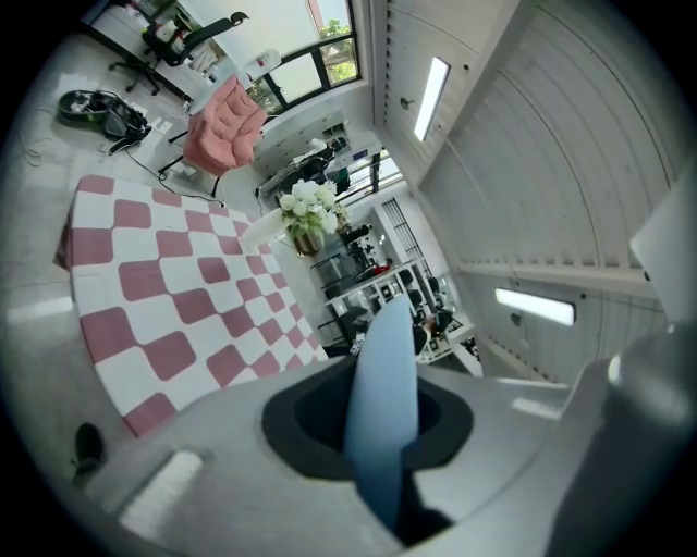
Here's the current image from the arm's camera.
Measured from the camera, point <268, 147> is 209.0 cm away.
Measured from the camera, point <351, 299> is 289.6 cm away.
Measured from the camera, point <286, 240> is 251.2 cm away.
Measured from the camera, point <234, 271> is 39.1 cm away.
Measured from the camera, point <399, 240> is 415.8 cm away.
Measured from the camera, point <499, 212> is 165.2 cm away.
